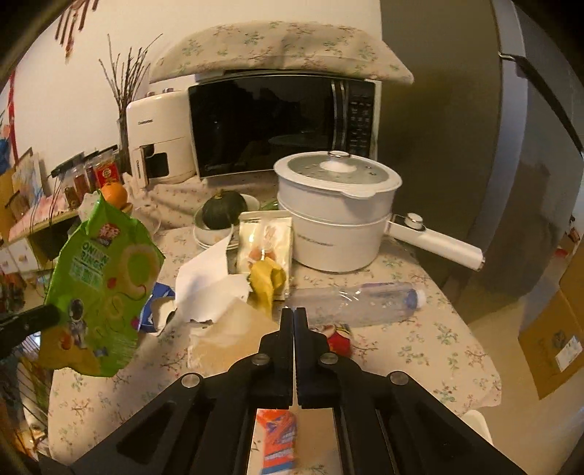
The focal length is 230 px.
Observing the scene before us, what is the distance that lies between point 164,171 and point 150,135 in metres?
0.122

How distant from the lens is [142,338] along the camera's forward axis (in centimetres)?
29.9

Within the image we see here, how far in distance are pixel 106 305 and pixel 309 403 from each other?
0.736ft

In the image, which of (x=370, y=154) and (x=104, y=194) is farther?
(x=370, y=154)

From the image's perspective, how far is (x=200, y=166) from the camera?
49.0 centimetres

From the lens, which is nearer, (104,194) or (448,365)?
(448,365)

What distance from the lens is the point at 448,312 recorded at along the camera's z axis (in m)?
0.337

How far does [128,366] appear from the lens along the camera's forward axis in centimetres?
25.4

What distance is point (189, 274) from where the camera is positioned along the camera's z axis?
14.07 inches

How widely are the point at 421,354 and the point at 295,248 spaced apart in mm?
285

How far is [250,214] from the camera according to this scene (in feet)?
1.247

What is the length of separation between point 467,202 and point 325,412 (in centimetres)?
51.6

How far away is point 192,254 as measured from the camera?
47.3 cm

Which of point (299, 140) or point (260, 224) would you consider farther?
point (299, 140)

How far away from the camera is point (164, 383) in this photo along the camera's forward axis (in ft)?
0.807

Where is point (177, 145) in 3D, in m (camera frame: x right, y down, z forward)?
(-0.334, -0.322, 0.530)

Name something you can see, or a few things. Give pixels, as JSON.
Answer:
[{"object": "orange-and-blue snack bag", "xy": [279, 439]}]

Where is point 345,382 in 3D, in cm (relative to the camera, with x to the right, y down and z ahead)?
(1.7, 4.0, 6.4)
